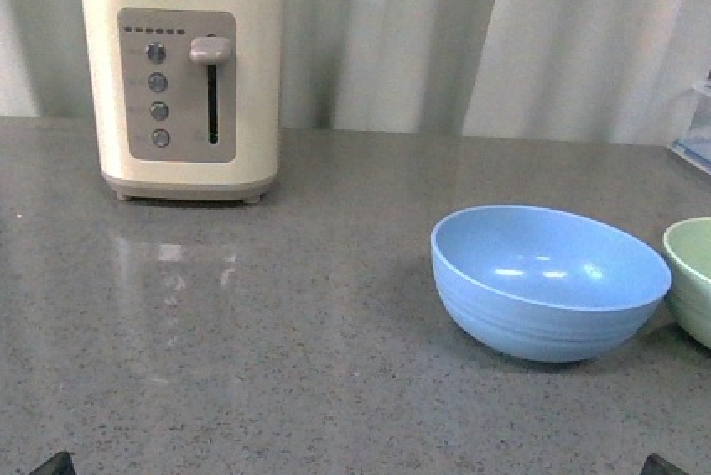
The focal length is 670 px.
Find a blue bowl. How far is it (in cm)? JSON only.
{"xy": [554, 286], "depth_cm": 43.3}
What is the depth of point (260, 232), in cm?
53.2
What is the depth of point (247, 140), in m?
0.531
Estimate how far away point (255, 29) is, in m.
0.489
